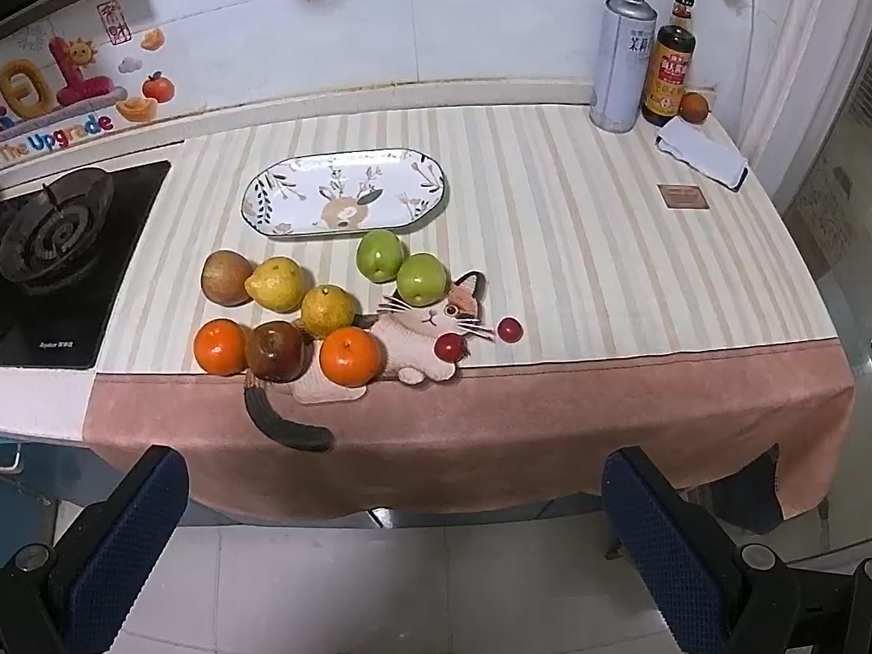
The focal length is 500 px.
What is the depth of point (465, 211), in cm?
65.5
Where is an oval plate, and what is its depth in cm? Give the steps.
Position in the image: (341, 193)
Endpoints: (242, 201), (445, 185)
Size in pixels = √((445 - 242)² + (201 - 185)²) = 204 px
Physical size ≈ 28.5 cm
Distance from the camera = focal length × physical size / size in pixels = 500 × 28.5 / 204 = 69.9 cm
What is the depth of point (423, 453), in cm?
49.2
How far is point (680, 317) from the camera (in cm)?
53.2
